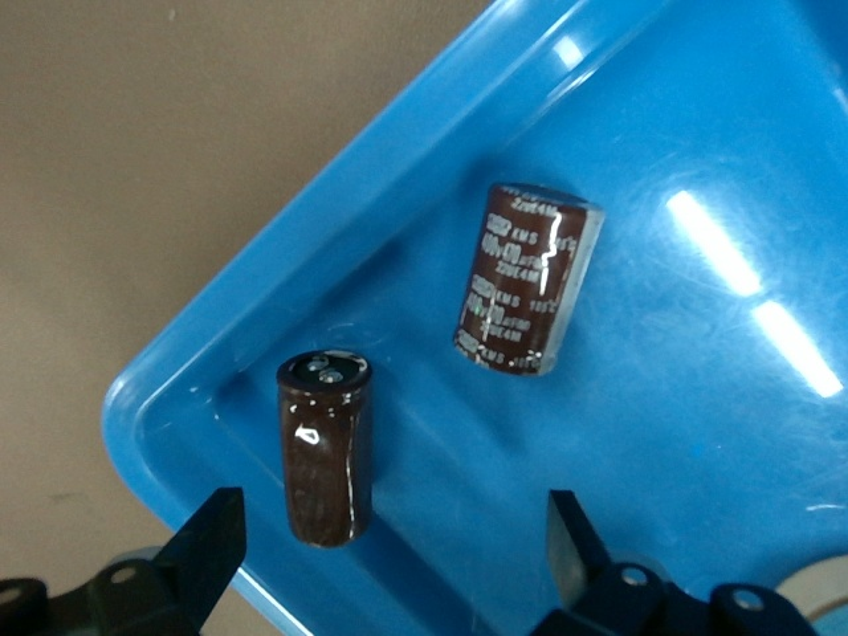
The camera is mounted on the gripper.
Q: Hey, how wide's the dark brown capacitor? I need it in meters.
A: 0.024 m.
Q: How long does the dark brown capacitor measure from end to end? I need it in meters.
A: 0.066 m.
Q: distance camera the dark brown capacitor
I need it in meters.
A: 0.155 m.
